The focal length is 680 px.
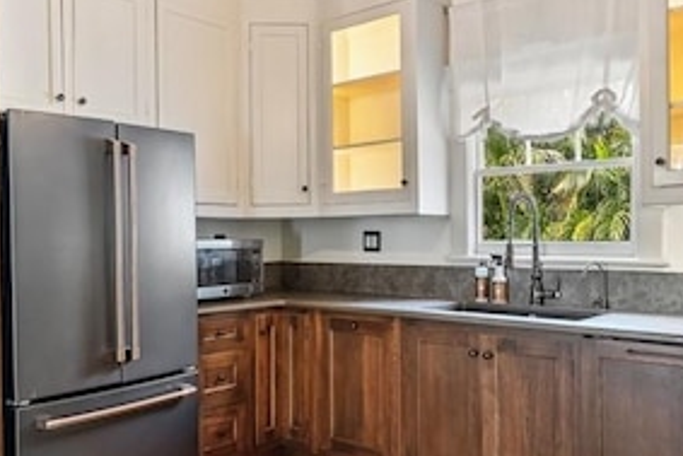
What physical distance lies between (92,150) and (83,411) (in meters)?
0.99

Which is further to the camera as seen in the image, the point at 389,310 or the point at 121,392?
the point at 389,310

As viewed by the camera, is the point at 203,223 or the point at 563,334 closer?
the point at 563,334

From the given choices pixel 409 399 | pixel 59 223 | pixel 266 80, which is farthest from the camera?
pixel 266 80

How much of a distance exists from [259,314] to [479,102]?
156 centimetres

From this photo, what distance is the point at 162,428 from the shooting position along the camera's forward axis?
2831 mm

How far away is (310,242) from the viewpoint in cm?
423

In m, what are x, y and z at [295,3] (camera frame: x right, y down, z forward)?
(-0.26, -1.26, 3.83)

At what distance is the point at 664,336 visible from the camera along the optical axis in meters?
2.35

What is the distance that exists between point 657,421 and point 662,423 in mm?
17

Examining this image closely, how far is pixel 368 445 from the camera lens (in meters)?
3.26

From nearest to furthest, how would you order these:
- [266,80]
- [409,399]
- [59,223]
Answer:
[59,223], [409,399], [266,80]

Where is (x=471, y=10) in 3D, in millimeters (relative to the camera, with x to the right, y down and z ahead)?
(665, -1111, 3493)

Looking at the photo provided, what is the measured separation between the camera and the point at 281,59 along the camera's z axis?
3817mm

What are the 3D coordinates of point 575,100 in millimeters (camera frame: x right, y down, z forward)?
(1069, -584, 3121)

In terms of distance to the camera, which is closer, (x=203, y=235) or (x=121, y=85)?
(x=121, y=85)

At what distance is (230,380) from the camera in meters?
3.35

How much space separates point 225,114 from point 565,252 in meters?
1.94

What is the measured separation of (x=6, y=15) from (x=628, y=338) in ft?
9.15

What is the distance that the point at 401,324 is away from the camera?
10.3ft

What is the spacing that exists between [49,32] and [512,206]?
7.63 ft

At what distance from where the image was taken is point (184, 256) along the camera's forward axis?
294 centimetres

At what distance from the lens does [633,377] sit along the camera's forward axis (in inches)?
96.5
